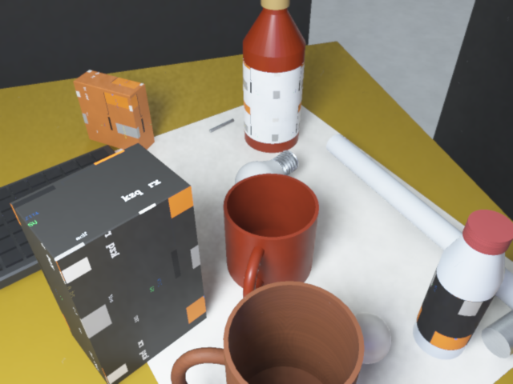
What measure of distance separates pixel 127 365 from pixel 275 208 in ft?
0.64

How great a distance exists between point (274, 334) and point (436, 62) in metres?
2.33

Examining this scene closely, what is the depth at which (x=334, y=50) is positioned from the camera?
2.657 feet

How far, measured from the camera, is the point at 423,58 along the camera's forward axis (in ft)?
7.92

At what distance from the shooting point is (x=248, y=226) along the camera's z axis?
0.49 metres

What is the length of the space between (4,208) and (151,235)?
10.51 inches

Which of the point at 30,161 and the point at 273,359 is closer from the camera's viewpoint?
the point at 273,359

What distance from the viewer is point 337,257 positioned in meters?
0.48

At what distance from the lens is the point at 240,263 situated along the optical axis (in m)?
0.43

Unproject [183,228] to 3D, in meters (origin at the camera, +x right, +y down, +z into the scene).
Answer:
(-0.051, 0.025, 0.340)

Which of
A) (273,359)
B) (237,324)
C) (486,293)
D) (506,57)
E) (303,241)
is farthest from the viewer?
(506,57)

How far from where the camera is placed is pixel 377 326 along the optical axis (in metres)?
0.38

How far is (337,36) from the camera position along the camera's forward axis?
2.60 m

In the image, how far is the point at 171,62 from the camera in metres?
0.93

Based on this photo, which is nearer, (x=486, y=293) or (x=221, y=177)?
(x=486, y=293)

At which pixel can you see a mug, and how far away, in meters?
[269, 217], 0.490 meters

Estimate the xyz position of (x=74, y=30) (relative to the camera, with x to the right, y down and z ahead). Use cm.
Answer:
(-31.1, -27.8, 83.5)

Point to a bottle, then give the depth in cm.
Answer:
(463, 285), 33.8 cm

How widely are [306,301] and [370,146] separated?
0.34 meters
